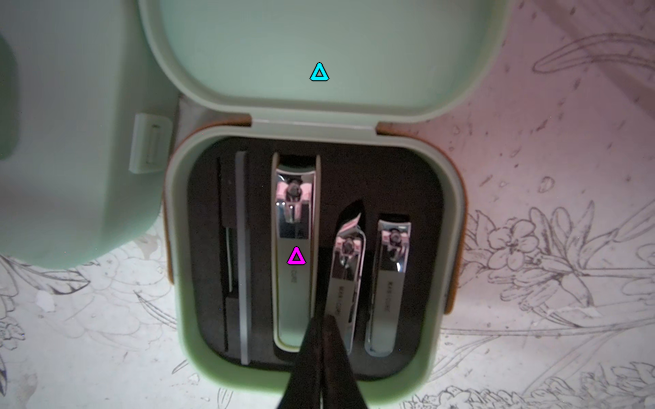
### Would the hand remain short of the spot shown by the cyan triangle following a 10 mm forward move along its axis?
Yep.

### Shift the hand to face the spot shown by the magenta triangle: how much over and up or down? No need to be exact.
11 mm left, 30 mm up.

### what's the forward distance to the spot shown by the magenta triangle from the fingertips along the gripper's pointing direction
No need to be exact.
8 mm.

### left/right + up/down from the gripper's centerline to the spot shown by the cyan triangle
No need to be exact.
2 mm left, 89 mm up.

